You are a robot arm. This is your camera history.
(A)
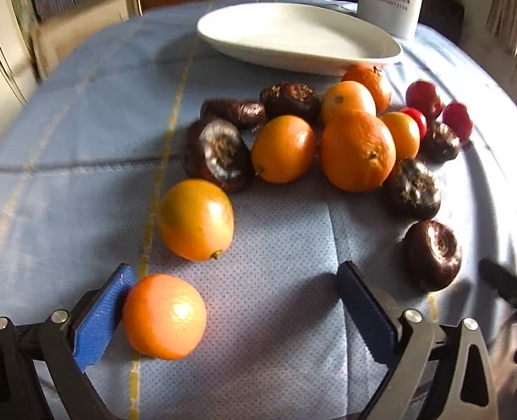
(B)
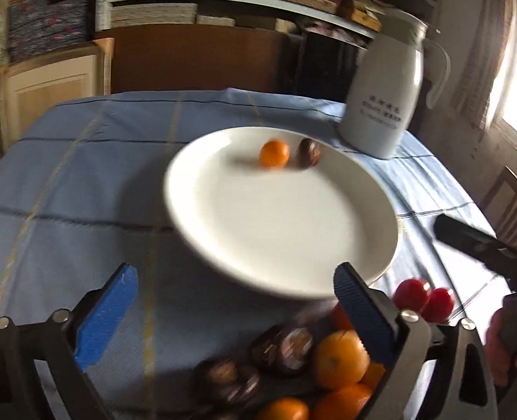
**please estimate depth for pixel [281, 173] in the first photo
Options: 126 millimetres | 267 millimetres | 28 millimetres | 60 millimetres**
126 millimetres

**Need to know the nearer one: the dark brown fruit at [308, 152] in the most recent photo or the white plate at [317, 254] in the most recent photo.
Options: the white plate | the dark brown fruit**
the white plate

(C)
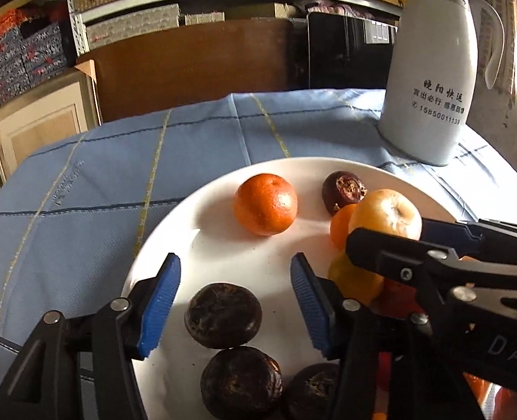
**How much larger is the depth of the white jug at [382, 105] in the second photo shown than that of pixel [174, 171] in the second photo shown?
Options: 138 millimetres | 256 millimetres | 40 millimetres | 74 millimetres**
138 millimetres

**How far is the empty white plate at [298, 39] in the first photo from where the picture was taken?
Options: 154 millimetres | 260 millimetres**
260 millimetres

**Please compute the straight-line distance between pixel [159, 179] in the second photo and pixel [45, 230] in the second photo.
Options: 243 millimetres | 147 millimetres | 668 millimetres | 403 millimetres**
147 millimetres

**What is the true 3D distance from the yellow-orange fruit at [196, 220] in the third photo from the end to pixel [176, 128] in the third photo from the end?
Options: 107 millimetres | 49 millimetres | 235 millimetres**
107 millimetres

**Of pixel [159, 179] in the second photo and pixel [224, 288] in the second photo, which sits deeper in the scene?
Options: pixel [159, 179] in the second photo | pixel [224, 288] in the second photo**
pixel [159, 179] in the second photo

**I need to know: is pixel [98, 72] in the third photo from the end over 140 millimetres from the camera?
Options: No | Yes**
Yes

